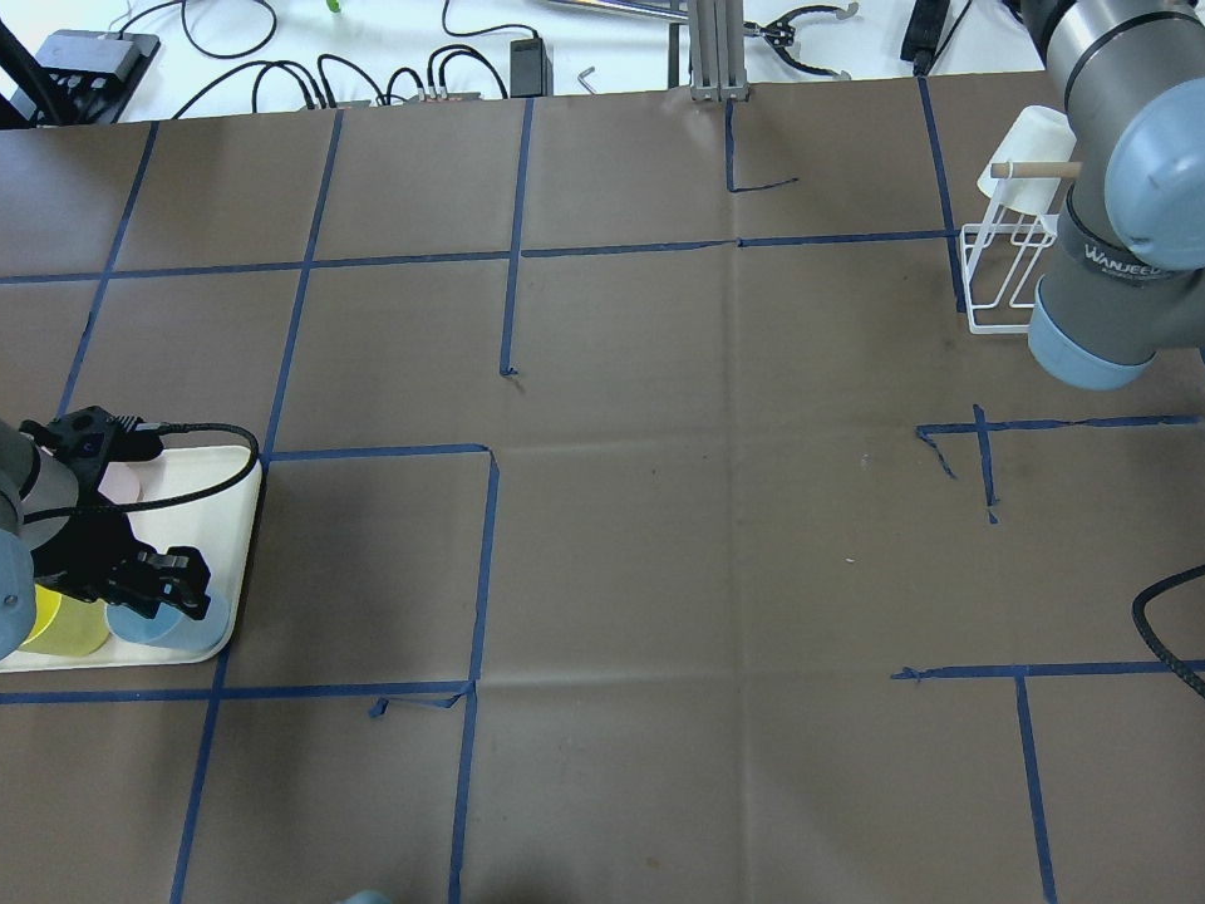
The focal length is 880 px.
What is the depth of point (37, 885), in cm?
74.6
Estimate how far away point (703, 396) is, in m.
0.906
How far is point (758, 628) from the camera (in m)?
0.801
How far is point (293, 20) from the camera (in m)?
1.292
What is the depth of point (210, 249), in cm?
103.0
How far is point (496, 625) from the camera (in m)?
0.820
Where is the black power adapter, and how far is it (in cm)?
(531, 68), 120.0 cm
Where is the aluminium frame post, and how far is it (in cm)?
(717, 34), 98.1 cm
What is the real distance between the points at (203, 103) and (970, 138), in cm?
103.4
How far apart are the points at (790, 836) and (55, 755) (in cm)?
66.6
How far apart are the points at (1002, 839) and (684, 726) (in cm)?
27.9
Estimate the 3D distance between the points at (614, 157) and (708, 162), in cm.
11.3
